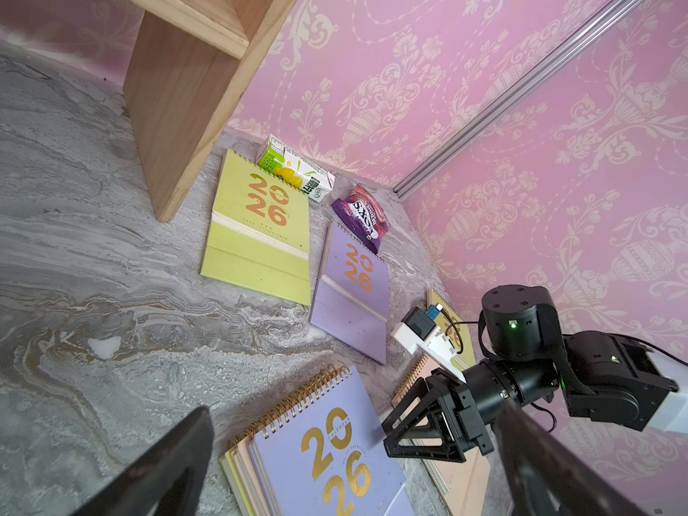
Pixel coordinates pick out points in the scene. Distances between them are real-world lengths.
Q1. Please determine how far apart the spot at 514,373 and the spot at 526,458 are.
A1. 28.2 centimeters

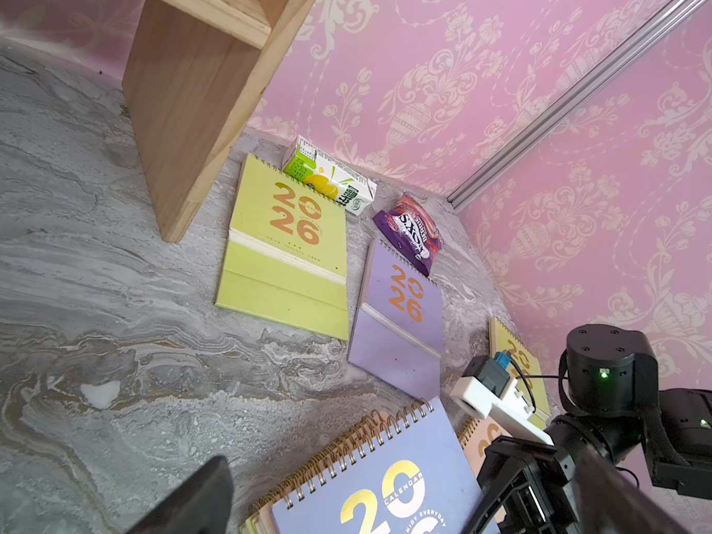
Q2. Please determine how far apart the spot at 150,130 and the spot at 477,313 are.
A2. 56.8 centimeters

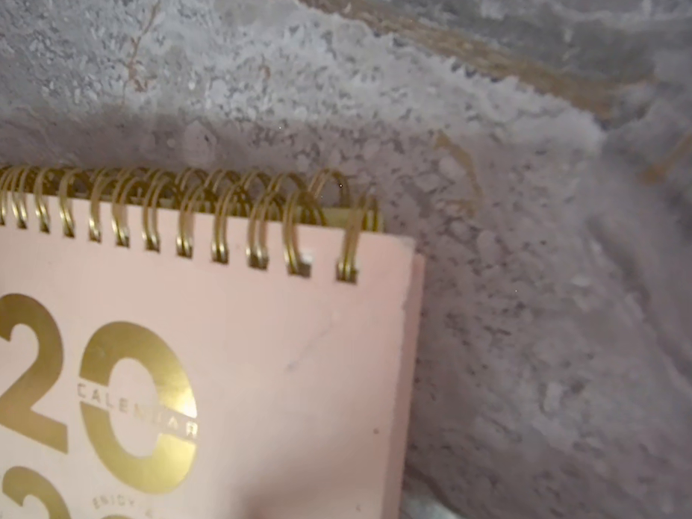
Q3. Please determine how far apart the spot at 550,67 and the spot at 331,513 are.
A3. 8.2 centimeters

